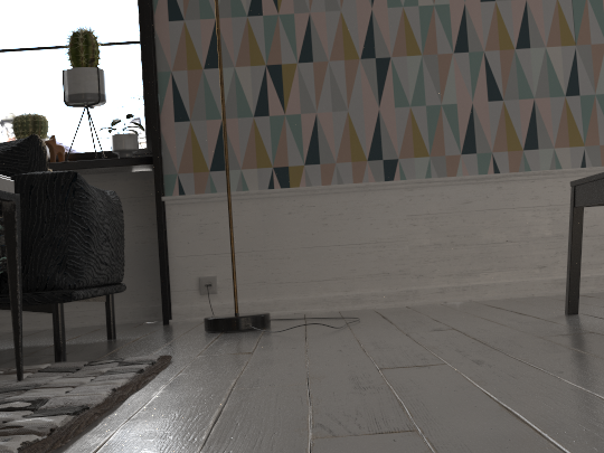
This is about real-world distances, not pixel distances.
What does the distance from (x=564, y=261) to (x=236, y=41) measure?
6.18ft

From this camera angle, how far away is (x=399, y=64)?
472 centimetres

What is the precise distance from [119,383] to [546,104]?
314cm

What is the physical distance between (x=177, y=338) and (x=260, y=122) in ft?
4.58

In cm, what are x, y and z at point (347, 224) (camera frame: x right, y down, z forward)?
(22, -1, 469)

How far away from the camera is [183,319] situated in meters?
4.66

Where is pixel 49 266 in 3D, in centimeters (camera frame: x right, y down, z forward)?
(-77, 12, 304)

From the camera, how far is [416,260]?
4.69 metres

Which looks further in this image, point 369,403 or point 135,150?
point 135,150

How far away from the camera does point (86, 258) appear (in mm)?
3151

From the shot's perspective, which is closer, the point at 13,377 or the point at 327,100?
the point at 13,377

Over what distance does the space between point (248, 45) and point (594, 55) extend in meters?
1.67

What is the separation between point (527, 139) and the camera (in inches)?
185

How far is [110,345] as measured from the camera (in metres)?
3.53

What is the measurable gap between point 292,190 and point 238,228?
31 cm

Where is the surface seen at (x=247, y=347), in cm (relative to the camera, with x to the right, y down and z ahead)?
(-17, 37, 306)

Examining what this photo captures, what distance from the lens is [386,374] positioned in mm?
2141

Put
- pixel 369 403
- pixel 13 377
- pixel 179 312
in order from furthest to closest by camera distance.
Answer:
pixel 179 312, pixel 13 377, pixel 369 403

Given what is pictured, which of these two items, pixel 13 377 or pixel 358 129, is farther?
pixel 358 129

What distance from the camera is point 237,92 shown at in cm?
472

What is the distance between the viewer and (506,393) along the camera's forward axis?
1.73 metres

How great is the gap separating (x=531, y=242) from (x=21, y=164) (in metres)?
2.38

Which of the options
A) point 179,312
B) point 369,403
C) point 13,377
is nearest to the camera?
point 369,403
